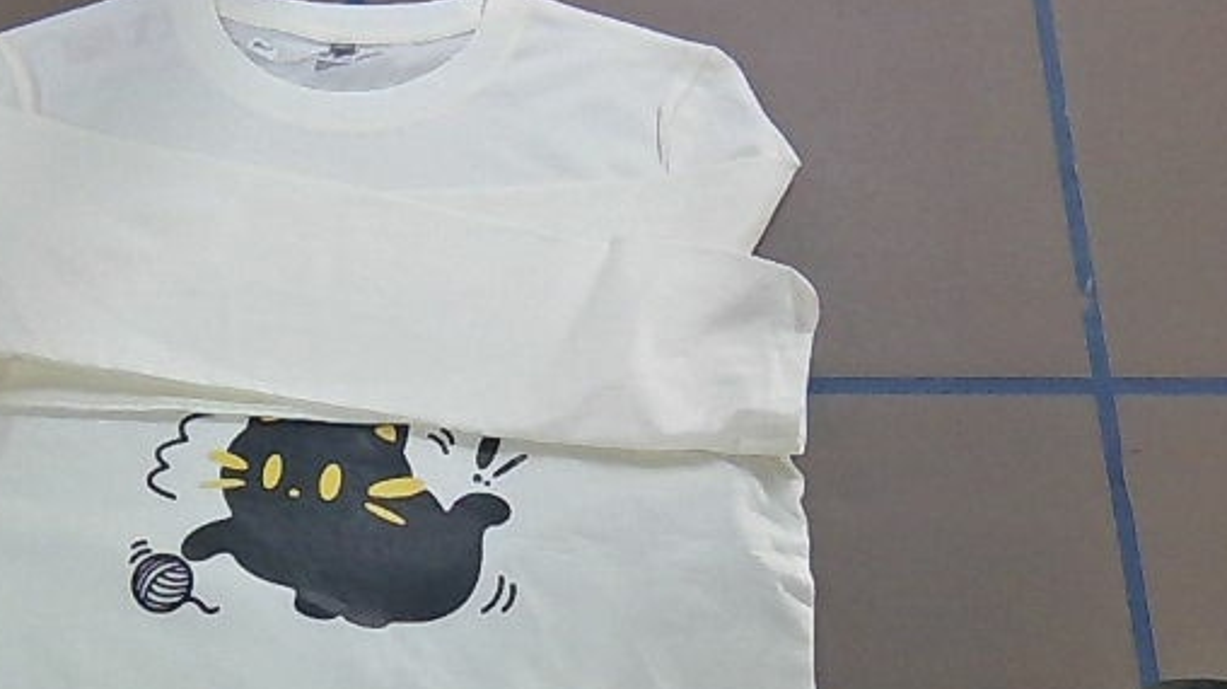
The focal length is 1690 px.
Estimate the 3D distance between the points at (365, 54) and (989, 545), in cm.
44.2
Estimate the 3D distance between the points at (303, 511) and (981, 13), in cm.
50.3
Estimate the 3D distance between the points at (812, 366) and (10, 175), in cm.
44.4
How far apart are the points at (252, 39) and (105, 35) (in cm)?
8.5
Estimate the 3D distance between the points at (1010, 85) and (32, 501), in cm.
60.4
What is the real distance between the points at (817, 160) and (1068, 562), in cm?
26.5
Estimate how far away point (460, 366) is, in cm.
89.6
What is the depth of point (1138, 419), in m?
0.894
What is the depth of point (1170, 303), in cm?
92.8
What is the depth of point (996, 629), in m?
0.854
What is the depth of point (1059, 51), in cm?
97.9
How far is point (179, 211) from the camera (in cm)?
92.8
